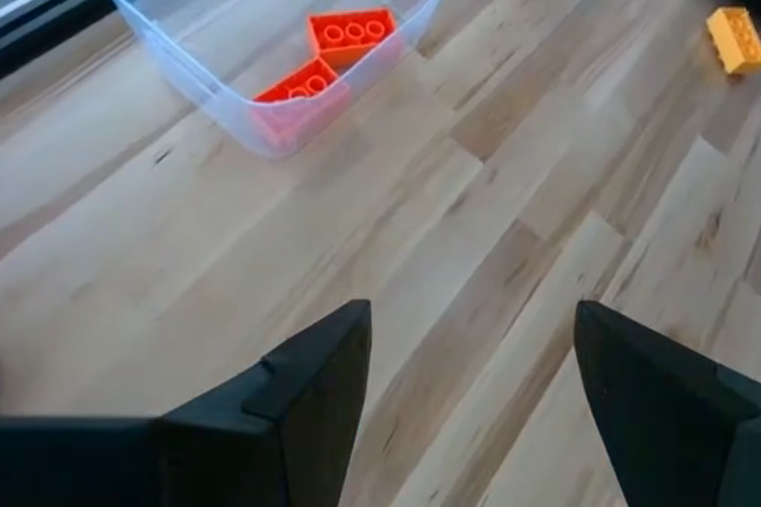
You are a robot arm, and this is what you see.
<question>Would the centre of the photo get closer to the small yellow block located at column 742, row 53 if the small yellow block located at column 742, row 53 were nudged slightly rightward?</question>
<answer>No</answer>
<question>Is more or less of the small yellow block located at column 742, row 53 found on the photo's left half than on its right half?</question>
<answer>Less</answer>
